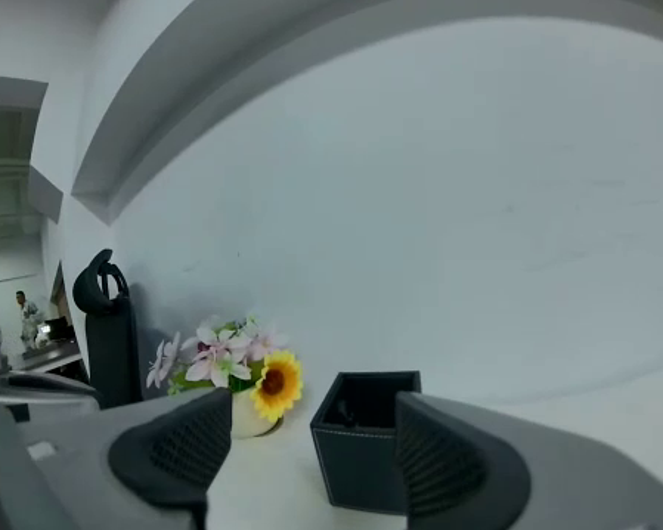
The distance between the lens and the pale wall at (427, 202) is 277 millimetres.
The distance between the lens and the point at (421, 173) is 275 millimetres.
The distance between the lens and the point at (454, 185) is 262 millimetres.
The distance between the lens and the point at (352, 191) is 310 millimetres.
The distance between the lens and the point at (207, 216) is 421 millimetres.
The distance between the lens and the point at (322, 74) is 303 millimetres.
